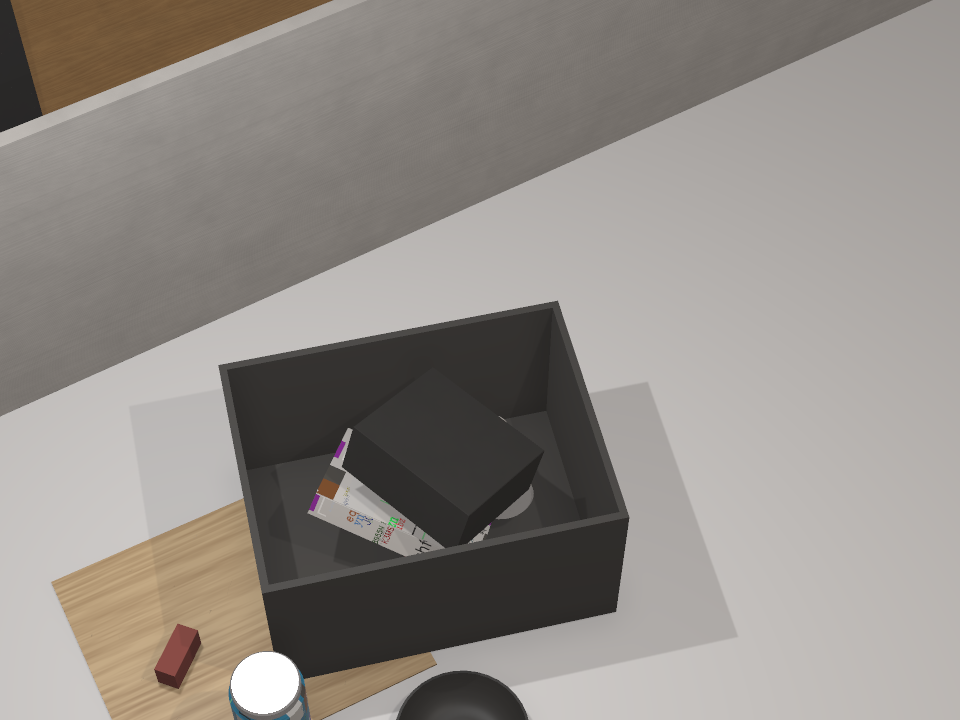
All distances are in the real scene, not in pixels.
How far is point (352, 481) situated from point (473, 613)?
21.0 cm

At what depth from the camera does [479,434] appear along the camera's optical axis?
2.051 m

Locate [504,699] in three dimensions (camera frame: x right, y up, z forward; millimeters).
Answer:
(28, -383, 2050)

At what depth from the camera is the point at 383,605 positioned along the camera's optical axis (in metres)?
1.984

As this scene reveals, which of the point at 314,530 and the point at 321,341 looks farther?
the point at 321,341

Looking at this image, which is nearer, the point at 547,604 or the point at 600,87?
the point at 547,604

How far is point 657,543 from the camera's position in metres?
2.190

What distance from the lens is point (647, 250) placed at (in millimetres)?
2451

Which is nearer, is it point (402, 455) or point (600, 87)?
point (402, 455)

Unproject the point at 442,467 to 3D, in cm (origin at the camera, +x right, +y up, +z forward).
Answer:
(-4.1, -11.9, 200.3)

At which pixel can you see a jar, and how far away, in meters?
(268, 689), 1.916 meters

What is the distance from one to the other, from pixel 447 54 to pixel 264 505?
24.17 inches

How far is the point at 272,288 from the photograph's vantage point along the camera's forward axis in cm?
247.3

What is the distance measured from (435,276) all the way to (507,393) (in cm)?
25.6

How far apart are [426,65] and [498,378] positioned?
416 millimetres

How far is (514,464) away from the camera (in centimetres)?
203.2

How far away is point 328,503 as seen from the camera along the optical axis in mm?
2072

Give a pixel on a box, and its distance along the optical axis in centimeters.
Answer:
(442,459), 201.1 centimeters

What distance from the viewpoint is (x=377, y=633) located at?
2.034 metres
